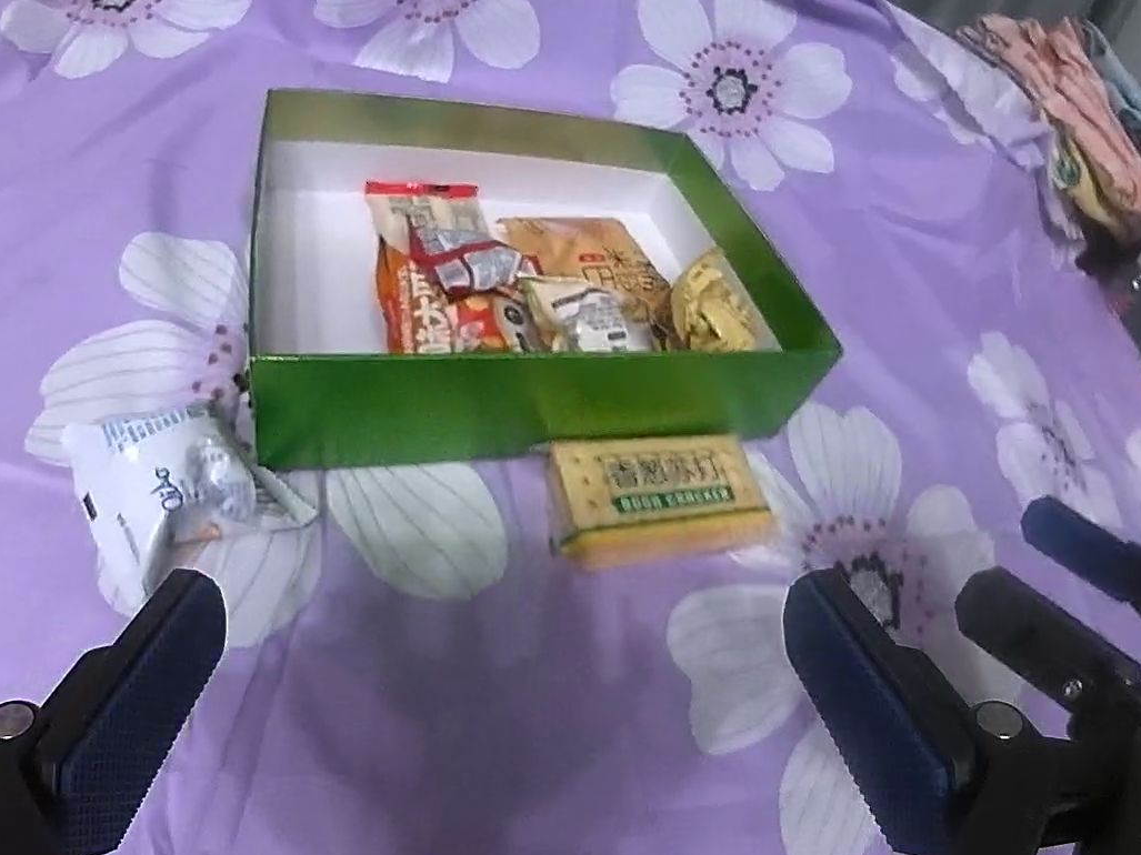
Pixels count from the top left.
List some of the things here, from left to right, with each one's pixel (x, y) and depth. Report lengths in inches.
white snack packet: [151, 488]; 8.1 in
green box: [324, 392]; 9.3 in
red snack packet: [419, 318]; 11.1 in
red snack packet: [462, 262]; 12.8 in
gold snack packet: [602, 253]; 14.4 in
gold snack packet: [614, 502]; 11.0 in
gold snack packet: [711, 312]; 13.1 in

